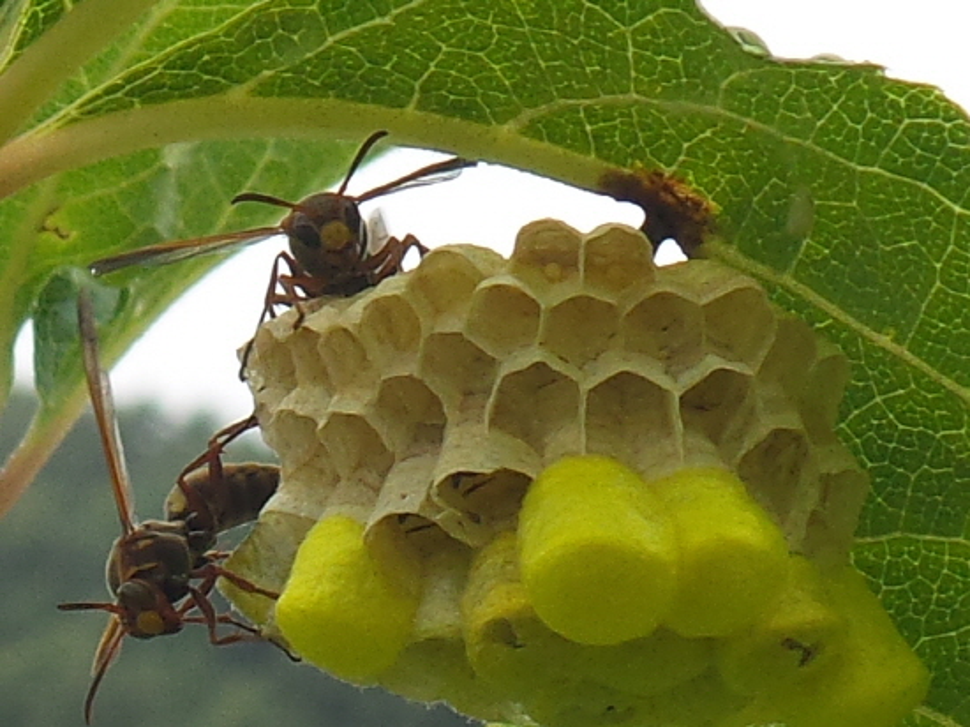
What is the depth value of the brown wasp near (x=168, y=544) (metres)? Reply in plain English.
Relative to the camera, the brown wasp near (x=168, y=544) sits at a depth of 0.11 m.
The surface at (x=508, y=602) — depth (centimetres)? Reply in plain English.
Measured from the camera, the surface at (x=508, y=602) is 8 cm away.
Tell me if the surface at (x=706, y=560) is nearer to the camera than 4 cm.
No
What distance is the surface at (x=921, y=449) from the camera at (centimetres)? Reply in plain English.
Looking through the camera, the surface at (x=921, y=449) is about 9 cm away.
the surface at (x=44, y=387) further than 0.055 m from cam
Yes
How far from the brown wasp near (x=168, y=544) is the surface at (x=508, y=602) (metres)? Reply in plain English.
The distance of the surface at (x=508, y=602) from the brown wasp near (x=168, y=544) is about 0.04 m.
